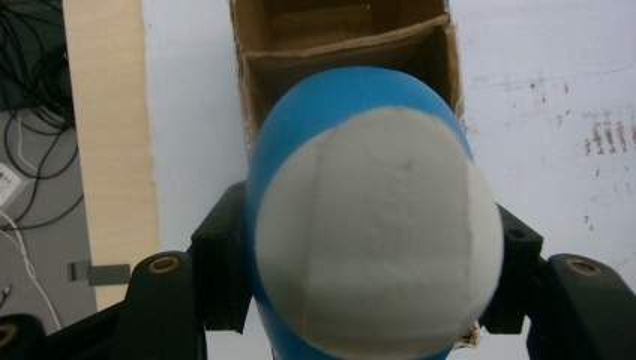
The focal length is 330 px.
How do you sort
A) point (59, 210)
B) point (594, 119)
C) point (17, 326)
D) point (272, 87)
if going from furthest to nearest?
1. point (59, 210)
2. point (594, 119)
3. point (272, 87)
4. point (17, 326)

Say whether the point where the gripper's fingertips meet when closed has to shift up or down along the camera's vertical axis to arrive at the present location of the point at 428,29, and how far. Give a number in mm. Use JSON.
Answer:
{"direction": "up", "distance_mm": 75}

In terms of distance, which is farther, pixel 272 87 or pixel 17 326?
pixel 272 87

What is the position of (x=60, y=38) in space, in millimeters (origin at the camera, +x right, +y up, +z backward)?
(-692, 383, -871)

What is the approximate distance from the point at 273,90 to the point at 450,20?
96mm

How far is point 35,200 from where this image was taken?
89.3 centimetres

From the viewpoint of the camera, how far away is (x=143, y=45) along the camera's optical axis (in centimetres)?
31.6

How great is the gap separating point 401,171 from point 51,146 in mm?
1117

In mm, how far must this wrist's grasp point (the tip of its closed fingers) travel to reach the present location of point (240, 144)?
213

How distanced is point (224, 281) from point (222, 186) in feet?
0.802

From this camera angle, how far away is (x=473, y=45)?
12.01 inches

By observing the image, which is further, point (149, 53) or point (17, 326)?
point (149, 53)

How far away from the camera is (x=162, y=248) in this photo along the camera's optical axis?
313mm

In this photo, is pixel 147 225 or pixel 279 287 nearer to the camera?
pixel 279 287

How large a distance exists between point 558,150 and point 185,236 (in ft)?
1.196

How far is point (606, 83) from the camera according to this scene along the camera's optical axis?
0.996 feet

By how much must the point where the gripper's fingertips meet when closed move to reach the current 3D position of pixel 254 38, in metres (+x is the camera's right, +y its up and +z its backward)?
(-0.047, 0.090, -0.078)

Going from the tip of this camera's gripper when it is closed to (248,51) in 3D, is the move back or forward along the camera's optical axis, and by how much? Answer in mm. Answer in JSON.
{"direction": "forward", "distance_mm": 42}

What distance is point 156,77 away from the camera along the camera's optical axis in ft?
1.008

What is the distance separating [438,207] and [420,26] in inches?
4.50

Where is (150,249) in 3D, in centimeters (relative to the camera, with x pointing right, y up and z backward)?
(-16.4, -6.9, -32.0)

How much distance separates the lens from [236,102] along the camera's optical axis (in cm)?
30.5

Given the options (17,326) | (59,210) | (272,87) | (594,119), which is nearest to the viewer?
(17,326)

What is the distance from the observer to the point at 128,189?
0.319 metres

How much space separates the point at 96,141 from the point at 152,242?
0.114 meters

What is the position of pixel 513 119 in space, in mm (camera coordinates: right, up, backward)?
(187, 58, -306)

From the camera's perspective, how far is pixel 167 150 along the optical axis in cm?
30.5
